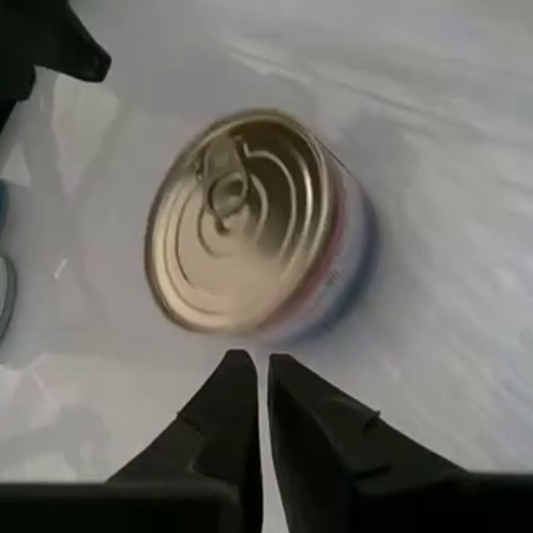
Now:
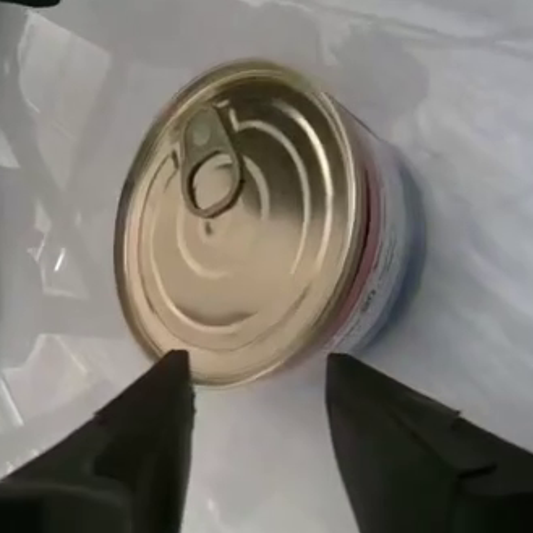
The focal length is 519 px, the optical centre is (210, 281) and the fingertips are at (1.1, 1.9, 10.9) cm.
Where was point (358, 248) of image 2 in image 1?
[327, 242]
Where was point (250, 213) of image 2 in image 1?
[252, 215]
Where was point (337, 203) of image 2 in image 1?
[316, 211]
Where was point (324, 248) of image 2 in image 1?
[302, 242]
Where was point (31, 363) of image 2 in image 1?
[42, 361]
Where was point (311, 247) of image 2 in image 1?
[294, 240]
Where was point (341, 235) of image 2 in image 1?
[315, 233]
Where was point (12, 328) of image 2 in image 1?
[28, 327]
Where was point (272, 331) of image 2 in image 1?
[259, 297]
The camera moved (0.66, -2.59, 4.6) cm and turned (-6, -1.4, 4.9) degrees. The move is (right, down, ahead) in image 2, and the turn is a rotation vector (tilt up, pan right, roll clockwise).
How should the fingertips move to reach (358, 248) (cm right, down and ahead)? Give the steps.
In image 1: (327, 242)
Lens distortion: small
Without the rotation = (327, 242) rotated by (6, 1.4, -4.9) degrees = (336, 176)
Disparity in y = 176 − 248 = -72 px
Pixels from centre = 176 − 281 = -105 px
Depth = (focal length × move down − pixels from centre × move ahead) ÷ disparity = (519 × (-2.59) − (-105) × 4.6) ÷ (-72) = (-1344.21 − (-483)) ÷ (-72) = -861.21 ÷ (-72) = 12.0 cm
Right of the camera = (x − centre x) × depth ÷ focal length = (358 − 210) × 12.0 ÷ 519 = 3.4 cm
Down from the camera = (y − centre y) × depth ÷ focal length = (248 − 281) × 12.0 ÷ 519 = -0.8 cm
From the fingertips = (right, down, depth) − fingertips = (3.4, -0.8, 12.0) − (1.1, 1.9, 10.9) = (2.3, -2.7, 1.1) cm
Would closing now pinch that exact spot? no
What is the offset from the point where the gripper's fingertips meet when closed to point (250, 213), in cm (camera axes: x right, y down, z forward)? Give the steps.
In image 1: (252, 215)
Lens distortion: small
Without the rotation = (252, 215) rotated by (6, 1.4, -4.9) degrees = (257, 155)
Disparity in y = 155 − 213 = -58 px
Pixels from centre = 155 − 281 = -126 px
Depth = (focal length × move down − pixels from centre × move ahead) ÷ disparity = (519 × (-2.59) − (-126) × 4.6) ÷ (-58) = (-1344.21 − (-579.6)) ÷ (-58) = -764.61 ÷ (-58) = 13.2 cm
Right of the camera = (x − centre x) × depth ÷ focal length = (250 − 210) × 13.2 ÷ 519 = 1.0 cm
Down from the camera = (y − centre y) × depth ÷ focal length = (213 − 281) × 13.2 ÷ 519 = -1.7 cm
From the fingertips = (right, down, depth) − fingertips = (1.0, -1.7, 13.2) − (1.1, 1.9, 10.9) = (-0.1, -3.6, 2.3) cm
Would closing now pinch that exact spot? no
